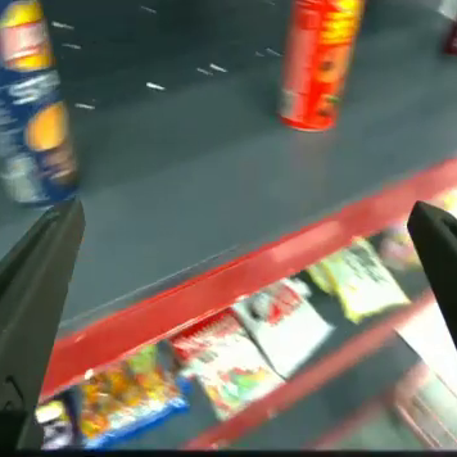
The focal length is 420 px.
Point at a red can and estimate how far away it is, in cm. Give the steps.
Position in the image: (317, 59)
Edge pixels: (286, 55), (349, 65)
Apparent span = √((349 − 286)² + (65 − 55)²) = 64 px
True span ≈ 7.0 cm
Distance from the camera = focal length × true span ÷ apparent span = 420 × 7.0 ÷ 64 = 45.9 cm
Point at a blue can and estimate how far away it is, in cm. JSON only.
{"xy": [13, 99], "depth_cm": 33.5}
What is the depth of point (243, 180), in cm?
44.0
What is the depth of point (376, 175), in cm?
43.6
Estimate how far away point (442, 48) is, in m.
0.665
